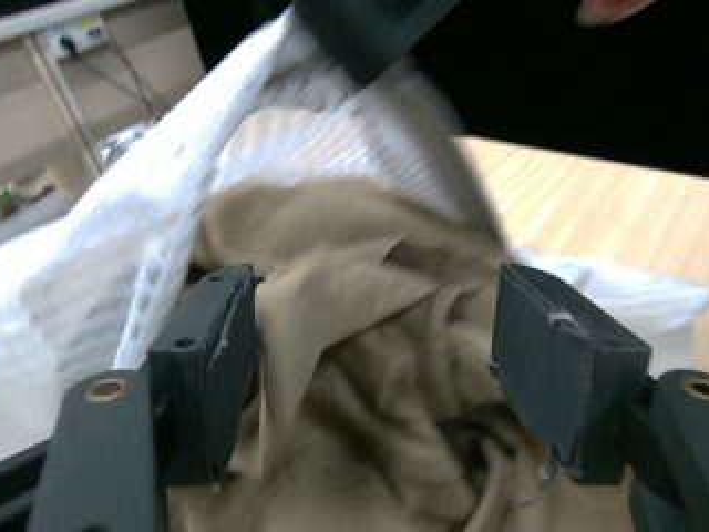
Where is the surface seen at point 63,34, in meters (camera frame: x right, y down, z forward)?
(-0.821, -0.652, 1.317)

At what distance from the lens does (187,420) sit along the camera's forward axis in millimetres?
70

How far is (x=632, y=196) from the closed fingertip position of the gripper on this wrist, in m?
0.353

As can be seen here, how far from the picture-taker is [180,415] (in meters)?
0.070

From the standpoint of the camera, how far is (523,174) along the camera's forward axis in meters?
0.433

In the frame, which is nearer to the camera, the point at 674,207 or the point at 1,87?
the point at 674,207

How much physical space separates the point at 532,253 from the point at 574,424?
0.955 feet

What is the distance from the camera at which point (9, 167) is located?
1.354 meters

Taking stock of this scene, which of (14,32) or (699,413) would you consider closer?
(699,413)

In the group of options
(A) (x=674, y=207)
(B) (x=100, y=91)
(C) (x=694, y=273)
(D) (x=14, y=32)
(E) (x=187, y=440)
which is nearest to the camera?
(E) (x=187, y=440)

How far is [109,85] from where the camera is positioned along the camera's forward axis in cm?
146.5

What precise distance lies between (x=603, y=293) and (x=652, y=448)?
0.267m

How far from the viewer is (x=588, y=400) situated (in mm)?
72

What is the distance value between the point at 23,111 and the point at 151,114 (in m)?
0.380

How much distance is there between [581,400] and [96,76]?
1.693 meters

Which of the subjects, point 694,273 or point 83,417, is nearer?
point 83,417

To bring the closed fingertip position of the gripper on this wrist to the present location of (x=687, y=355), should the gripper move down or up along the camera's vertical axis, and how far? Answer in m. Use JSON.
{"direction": "down", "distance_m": 0.041}

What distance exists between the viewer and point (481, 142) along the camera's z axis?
48.7 cm

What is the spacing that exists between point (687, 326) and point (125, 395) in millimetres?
311

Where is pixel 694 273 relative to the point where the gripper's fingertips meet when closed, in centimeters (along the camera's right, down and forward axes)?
(21.1, -0.3, 19.8)

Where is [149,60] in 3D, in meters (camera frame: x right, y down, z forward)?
(-0.662, -0.662, 1.524)

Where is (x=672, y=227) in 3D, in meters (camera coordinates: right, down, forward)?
(0.228, -0.028, 0.351)

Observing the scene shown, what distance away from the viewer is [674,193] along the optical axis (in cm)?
38.0

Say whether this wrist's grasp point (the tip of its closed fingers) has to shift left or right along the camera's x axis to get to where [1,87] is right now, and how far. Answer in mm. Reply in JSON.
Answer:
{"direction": "left", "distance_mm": 966}

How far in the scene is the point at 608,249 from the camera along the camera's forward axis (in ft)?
1.125

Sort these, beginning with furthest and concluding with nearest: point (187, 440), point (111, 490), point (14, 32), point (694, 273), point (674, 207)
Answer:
point (14, 32)
point (674, 207)
point (694, 273)
point (187, 440)
point (111, 490)
